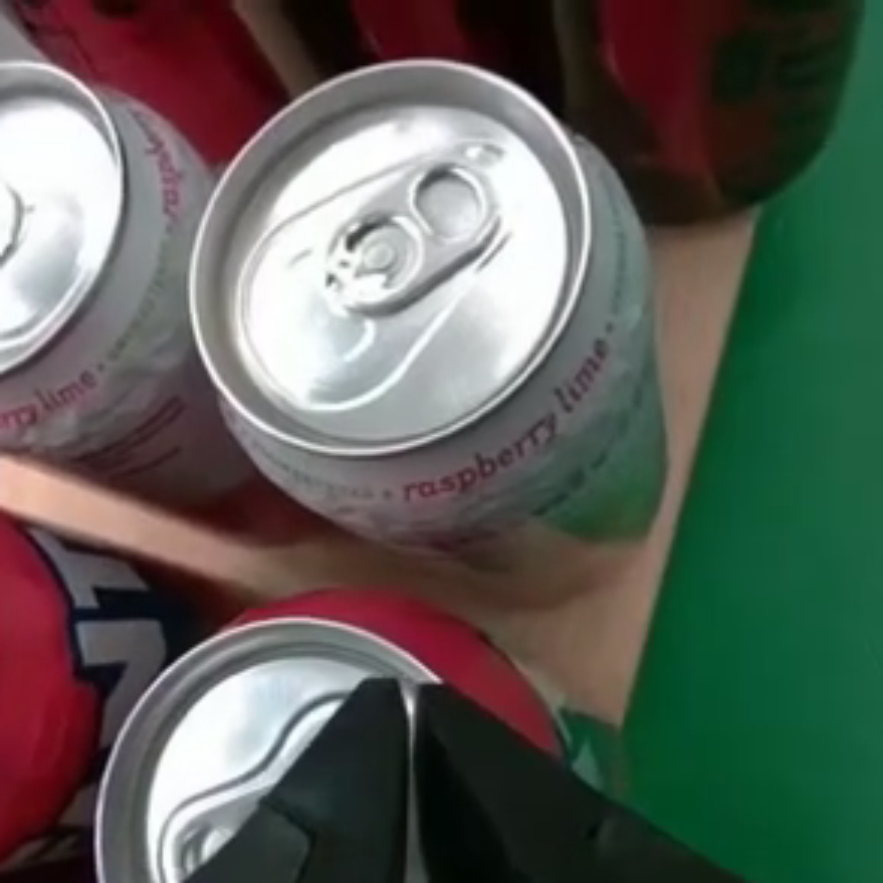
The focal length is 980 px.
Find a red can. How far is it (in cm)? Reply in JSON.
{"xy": [703, 76], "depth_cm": 17.2}
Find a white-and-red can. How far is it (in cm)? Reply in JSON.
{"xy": [239, 703], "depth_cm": 12.2}
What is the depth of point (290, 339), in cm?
12.7
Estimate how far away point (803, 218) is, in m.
0.26
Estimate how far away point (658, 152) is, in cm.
19.4
